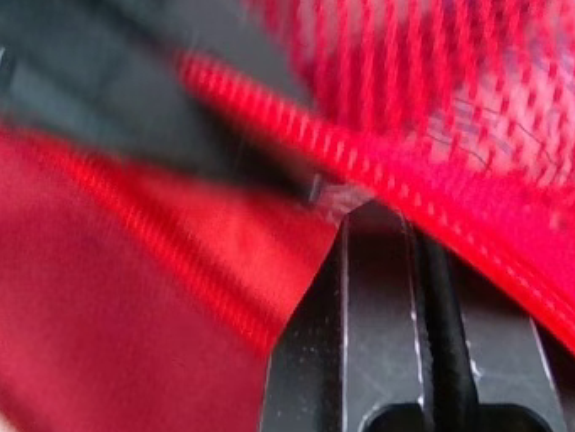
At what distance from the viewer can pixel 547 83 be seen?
0.321 ft

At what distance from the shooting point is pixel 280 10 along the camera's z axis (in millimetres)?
98

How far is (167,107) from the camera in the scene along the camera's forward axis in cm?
8.4

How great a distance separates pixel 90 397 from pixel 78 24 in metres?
0.057

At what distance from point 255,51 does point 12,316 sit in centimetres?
5.8

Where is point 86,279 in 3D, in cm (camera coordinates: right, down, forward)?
(-3.2, 1.0, 10.8)

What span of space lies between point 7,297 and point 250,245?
4.2 cm

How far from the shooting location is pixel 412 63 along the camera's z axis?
0.322 ft

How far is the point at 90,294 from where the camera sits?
10.8cm

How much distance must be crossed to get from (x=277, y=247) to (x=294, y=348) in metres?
0.035

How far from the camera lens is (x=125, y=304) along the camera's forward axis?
0.107 metres

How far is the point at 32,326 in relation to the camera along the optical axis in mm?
108

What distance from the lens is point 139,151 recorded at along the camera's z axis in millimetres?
82

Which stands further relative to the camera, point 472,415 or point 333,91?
point 333,91

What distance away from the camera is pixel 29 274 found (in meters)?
0.110

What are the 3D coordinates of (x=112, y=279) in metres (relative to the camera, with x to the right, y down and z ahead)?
(-0.028, 0.010, 0.108)

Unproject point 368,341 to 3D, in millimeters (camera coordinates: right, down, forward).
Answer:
(8, 12, 62)

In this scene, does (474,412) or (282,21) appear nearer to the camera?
(474,412)

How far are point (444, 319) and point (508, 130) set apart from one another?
40 millimetres
